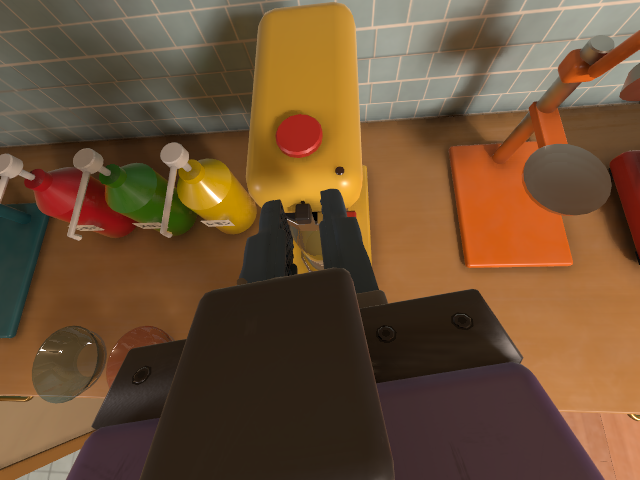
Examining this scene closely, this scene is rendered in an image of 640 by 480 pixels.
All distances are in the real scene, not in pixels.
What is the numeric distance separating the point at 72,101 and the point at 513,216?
2.790 feet

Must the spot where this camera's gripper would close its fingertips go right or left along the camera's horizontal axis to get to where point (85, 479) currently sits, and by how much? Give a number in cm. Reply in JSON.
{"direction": "left", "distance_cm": 3.7}

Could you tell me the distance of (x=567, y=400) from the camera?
42.8cm

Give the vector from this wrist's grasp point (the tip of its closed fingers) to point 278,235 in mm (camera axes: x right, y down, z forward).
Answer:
(-10, 11, -33)

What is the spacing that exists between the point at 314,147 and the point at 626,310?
579mm

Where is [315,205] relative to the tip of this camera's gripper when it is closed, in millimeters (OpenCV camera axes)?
(4, -15, 72)

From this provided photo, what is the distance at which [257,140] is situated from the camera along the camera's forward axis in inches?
8.83

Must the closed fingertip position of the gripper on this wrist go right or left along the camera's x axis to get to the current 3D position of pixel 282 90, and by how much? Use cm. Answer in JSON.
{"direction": "left", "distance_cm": 2.3}

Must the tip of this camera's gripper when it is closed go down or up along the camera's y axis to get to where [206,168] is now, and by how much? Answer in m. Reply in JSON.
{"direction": "up", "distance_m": 0.094}

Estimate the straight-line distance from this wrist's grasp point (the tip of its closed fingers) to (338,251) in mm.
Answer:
55

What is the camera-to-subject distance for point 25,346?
0.541m

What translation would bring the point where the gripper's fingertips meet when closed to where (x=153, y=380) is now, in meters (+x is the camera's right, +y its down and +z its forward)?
(-0.032, 0.047, -0.089)

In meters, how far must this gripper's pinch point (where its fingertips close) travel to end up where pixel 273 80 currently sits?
0.147

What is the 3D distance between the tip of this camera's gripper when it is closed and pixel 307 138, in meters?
0.081

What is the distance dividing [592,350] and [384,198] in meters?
0.406

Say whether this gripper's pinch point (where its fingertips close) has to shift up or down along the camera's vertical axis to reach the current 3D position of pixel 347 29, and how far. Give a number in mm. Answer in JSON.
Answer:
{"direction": "up", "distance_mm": 172}

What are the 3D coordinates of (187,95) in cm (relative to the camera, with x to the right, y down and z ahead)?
(-24.9, -27.2, 53.5)

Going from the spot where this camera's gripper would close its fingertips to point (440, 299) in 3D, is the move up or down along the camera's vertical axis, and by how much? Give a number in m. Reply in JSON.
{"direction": "down", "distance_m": 0.028}

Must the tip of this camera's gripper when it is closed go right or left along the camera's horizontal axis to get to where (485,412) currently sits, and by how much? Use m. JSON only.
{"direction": "right", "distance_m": 0.037}

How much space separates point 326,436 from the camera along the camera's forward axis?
34 millimetres
